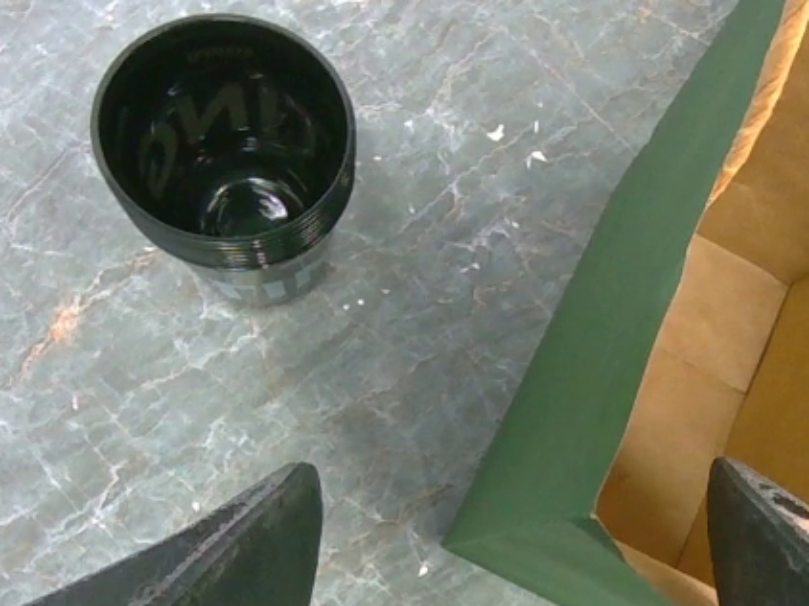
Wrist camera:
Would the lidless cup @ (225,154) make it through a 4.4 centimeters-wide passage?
Nope.
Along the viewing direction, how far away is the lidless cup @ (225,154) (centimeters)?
36.4 centimeters.
